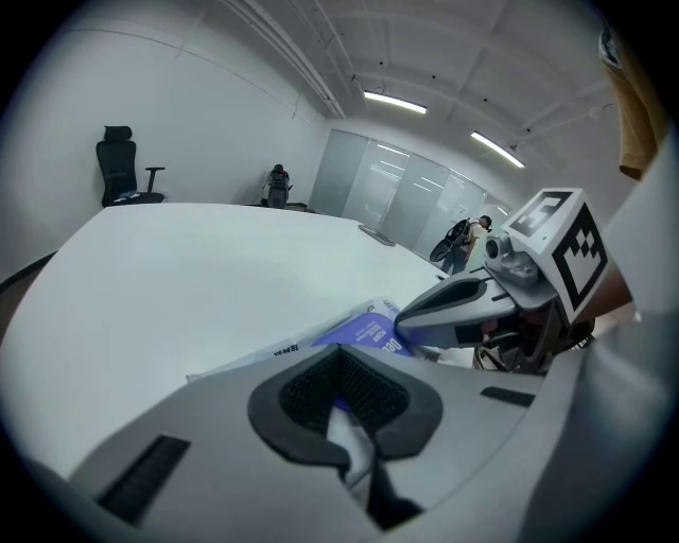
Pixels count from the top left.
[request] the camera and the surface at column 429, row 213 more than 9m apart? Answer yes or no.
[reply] No
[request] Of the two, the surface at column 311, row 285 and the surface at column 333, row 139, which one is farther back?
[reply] The surface at column 333, row 139
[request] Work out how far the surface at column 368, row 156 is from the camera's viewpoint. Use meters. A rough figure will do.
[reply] Approx. 3.5m
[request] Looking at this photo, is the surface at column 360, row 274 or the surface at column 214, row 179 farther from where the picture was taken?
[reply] The surface at column 214, row 179
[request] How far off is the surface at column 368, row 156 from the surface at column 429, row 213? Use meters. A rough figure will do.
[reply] Approx. 2.1m
